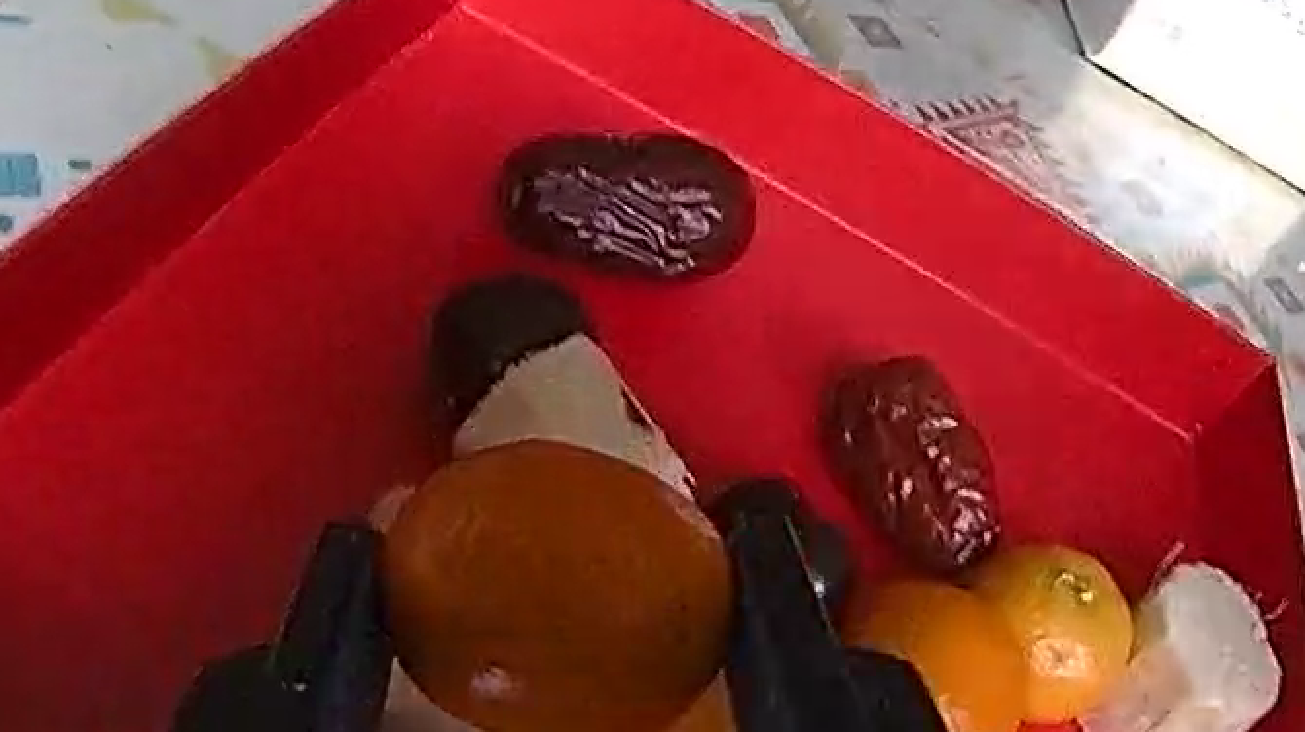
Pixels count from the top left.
Query: Horizontally in the image, is the red box at pixel (73, 491) on the left or the right of the dark red date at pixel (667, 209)?
Result: left
Query: In the camera image, is the dark red date up or down from the red box at pixel (73, 491)?
Result: up
Query: With the gripper camera view in mind, would the dark red date be wider than 3.9 cm? Reply YES or NO.
Result: NO
